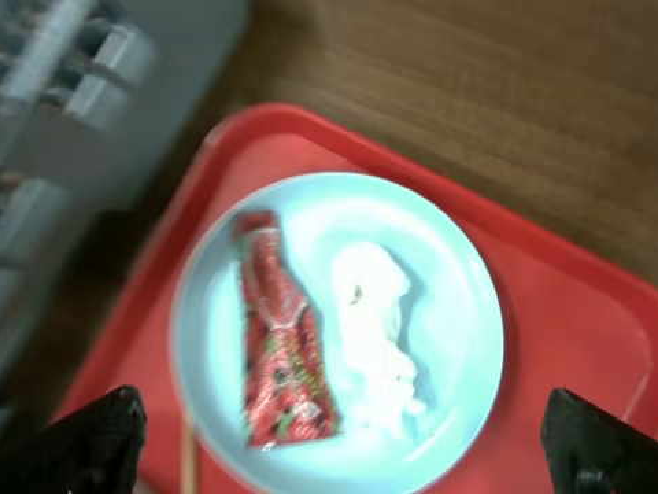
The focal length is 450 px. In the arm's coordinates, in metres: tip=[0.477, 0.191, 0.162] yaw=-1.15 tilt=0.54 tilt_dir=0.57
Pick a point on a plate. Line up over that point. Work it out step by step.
Plate: at (336, 207)
Where the gripper would land: (368, 336)
Offset right in the picture ~ -0.019 m
Offset up in the picture ~ 0.075 m
Picture right, in the arm's axes = (cos(yaw), sin(yaw)) = (cos(-1.15), sin(-1.15)) = (0.408, -0.913)
Picture up, in the arm's axes = (-sin(yaw), cos(yaw)) = (0.913, 0.408)
Move = offset right * picture right + offset up * picture up = -0.019 * (0.408, -0.913) + 0.075 * (0.913, 0.408) = (0.061, 0.048) m
Target = tip + move = (0.477, 0.191) + (0.061, 0.048) = (0.538, 0.239) m
Distance to move = sqrt(0.061**2 + 0.048**2) = 0.078 m
Lined up to begin with (within 0.02 m)? 0.078 >= 0.02, so no
